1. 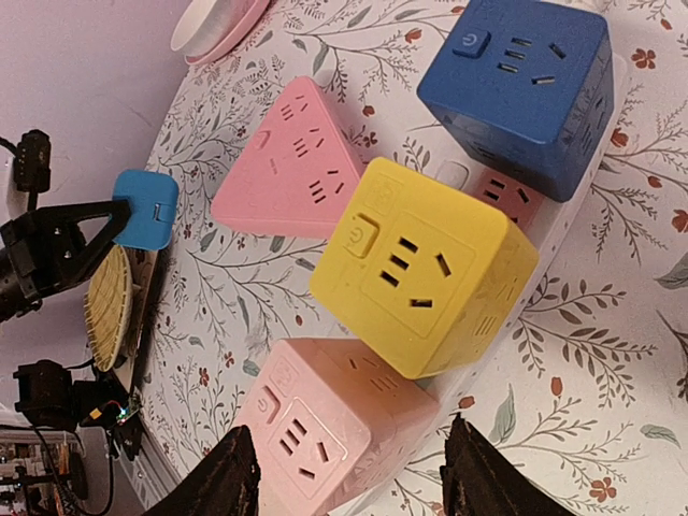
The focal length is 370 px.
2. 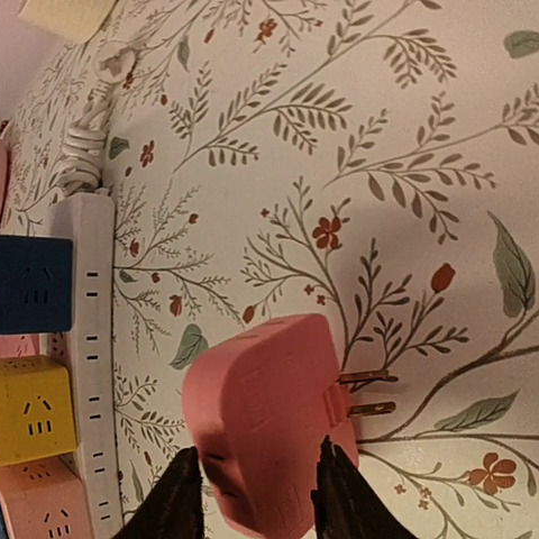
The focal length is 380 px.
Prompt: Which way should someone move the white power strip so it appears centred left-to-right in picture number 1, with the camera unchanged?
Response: left

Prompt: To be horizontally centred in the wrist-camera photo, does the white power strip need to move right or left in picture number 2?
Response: right

